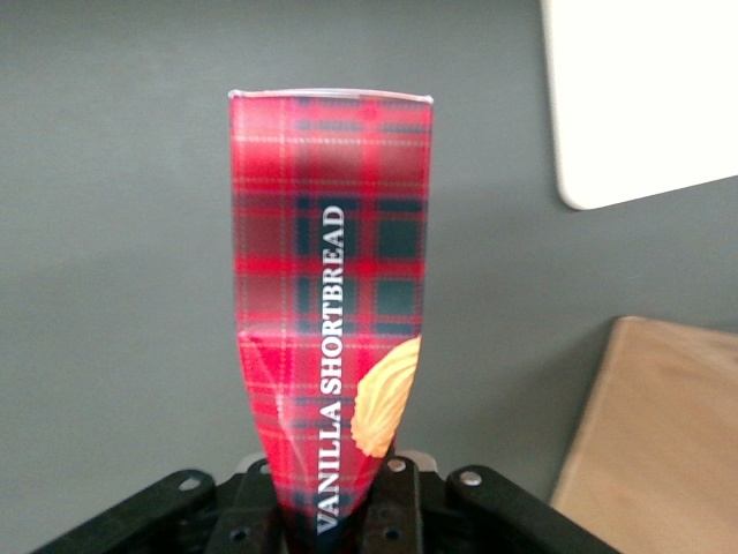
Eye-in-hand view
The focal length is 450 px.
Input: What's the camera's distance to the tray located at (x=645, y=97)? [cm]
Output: ~47.5 cm
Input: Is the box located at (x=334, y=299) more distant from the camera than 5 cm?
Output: yes
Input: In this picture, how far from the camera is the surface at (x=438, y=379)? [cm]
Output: ~55.6 cm
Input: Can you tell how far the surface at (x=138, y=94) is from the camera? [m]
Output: ~0.429 m
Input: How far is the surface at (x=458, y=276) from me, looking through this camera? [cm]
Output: ~51.8 cm
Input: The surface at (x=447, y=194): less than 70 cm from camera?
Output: yes
